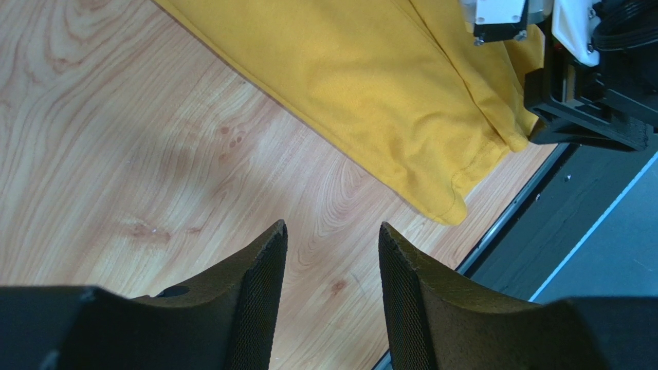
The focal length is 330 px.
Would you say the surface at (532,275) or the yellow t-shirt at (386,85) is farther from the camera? The surface at (532,275).
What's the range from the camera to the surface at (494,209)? 349 mm.
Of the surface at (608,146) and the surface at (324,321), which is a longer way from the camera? The surface at (324,321).
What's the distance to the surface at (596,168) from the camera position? 375 mm.
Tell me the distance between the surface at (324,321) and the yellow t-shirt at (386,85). 227 mm.
